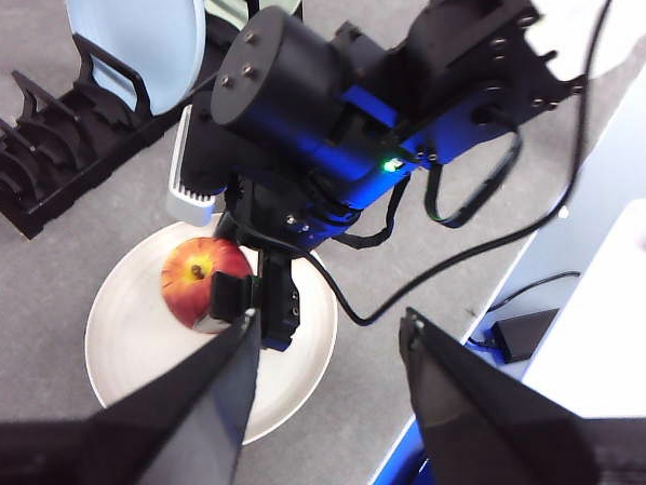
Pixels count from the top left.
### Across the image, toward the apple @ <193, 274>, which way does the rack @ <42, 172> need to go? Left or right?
Right.

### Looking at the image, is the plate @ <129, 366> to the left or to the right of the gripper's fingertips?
Left.

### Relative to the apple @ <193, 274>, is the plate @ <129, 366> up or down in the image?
Down.

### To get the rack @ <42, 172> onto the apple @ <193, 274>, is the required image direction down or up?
Down.

